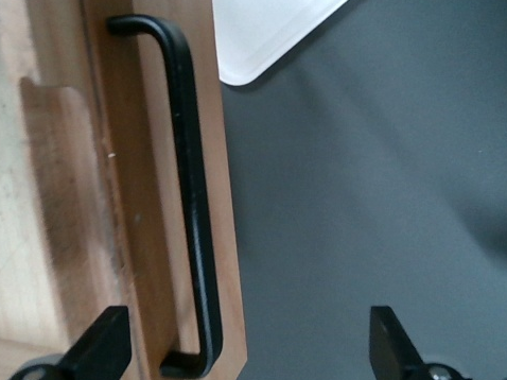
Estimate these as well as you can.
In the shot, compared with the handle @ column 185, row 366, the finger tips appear higher.
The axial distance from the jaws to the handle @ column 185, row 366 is 3.6 cm.
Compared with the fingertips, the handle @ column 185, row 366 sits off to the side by 3.2 cm to the left.
